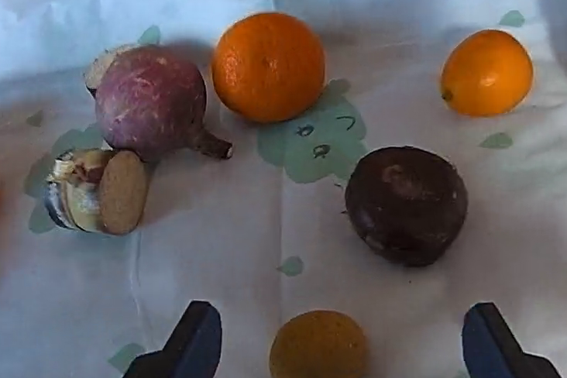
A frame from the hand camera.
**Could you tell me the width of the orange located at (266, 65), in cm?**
4.7cm

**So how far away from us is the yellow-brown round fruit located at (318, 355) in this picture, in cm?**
11.8cm

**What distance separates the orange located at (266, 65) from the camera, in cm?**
18.2cm

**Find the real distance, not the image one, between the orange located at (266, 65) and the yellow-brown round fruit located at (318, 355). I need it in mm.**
115mm

